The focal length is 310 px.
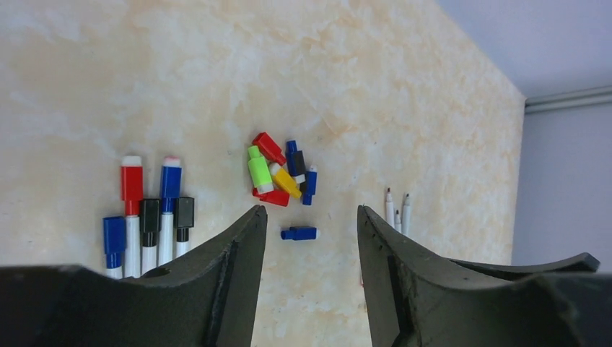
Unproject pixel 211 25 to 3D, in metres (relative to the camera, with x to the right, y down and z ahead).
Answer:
(-0.082, -0.121, 0.254)

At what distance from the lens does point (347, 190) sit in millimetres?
351

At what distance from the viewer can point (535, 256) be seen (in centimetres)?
66.2

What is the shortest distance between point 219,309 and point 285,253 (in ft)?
0.762

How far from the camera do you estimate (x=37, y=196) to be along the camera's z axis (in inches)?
7.41

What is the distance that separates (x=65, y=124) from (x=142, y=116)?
4.5 cm

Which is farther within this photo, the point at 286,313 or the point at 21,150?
the point at 286,313

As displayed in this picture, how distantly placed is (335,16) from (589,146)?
0.639 meters

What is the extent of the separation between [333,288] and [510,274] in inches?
6.70

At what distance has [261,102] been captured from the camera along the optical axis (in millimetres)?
283

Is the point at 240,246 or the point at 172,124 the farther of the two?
the point at 172,124

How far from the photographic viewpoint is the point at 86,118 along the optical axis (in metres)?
0.203

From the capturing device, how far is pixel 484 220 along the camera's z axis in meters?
0.566

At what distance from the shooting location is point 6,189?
7.09 inches

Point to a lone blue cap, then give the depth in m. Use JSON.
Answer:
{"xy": [299, 232], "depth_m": 0.295}

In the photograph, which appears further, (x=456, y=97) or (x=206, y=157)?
(x=456, y=97)

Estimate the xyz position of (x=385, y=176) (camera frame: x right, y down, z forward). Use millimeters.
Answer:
(92, 4, 391)

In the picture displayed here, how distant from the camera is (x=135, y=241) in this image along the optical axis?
212 mm
